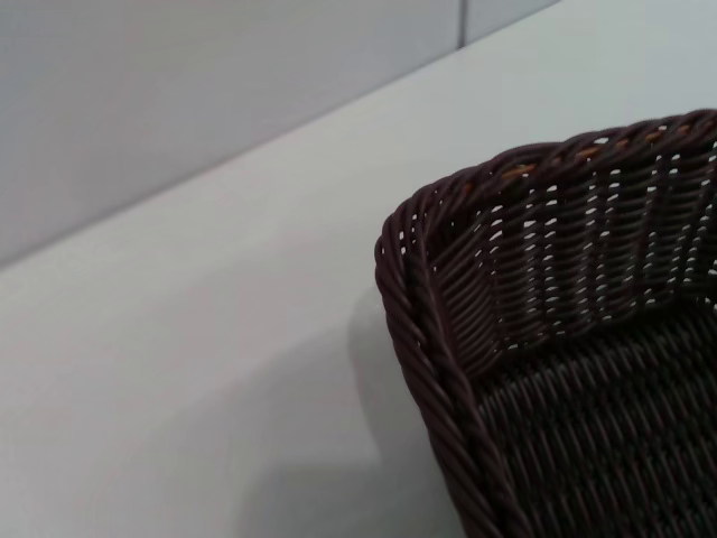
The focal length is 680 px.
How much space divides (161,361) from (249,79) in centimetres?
20.2

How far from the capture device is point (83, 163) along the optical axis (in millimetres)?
455

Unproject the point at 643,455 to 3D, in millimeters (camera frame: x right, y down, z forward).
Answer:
(146, 92, 343)

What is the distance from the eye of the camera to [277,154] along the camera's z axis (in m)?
0.514

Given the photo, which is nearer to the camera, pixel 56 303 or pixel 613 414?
pixel 613 414

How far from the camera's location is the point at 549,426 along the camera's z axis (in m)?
0.357

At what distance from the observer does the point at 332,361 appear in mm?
405

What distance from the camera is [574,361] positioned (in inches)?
14.85

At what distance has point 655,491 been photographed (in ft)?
1.093

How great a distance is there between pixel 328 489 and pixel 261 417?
0.058 meters

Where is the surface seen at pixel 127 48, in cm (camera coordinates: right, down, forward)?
(-13.4, -13.4, 41.4)

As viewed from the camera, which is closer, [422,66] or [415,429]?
[415,429]

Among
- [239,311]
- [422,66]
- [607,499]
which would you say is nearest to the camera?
[607,499]

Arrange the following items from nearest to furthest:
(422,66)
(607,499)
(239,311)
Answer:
1. (607,499)
2. (239,311)
3. (422,66)

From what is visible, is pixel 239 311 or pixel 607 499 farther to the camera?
pixel 239 311

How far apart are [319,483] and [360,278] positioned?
13.2 centimetres

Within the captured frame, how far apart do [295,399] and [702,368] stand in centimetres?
22.2

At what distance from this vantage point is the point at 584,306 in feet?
1.225

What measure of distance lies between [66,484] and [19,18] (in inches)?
10.03

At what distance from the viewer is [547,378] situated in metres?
0.373

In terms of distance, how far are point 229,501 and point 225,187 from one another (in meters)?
0.230

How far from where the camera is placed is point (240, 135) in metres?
0.505

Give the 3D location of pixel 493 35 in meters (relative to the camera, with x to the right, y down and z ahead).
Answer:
(0.116, -0.193, 0.561)
